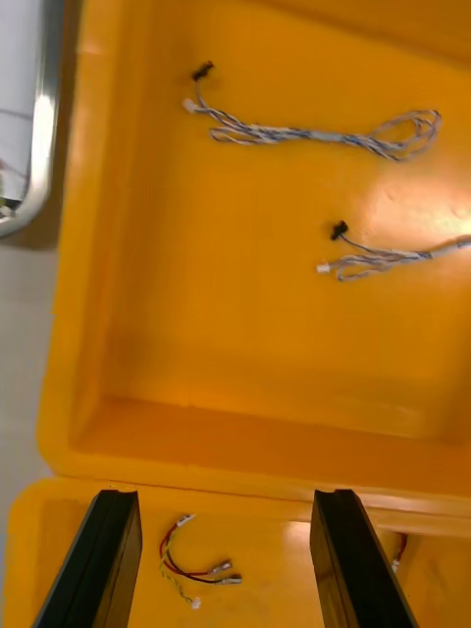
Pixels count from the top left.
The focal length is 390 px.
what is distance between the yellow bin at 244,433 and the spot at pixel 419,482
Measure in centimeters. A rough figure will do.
approx. 12 cm

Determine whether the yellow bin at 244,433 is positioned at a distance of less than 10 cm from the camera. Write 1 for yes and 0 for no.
0

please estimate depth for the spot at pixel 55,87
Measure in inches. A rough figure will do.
approx. 9 in

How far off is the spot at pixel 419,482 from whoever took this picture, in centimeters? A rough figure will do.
approx. 26 cm

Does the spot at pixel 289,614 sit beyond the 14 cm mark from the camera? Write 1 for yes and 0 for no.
1

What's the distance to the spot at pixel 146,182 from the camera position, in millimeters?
approx. 246 mm

